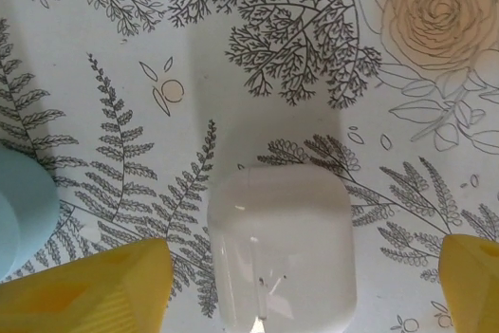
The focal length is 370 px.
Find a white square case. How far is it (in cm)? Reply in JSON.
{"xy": [283, 251], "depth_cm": 10.6}
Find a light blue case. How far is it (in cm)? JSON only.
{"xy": [19, 209], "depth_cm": 10.3}
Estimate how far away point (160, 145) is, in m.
0.122
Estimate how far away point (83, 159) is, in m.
0.122
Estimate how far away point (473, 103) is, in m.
0.124
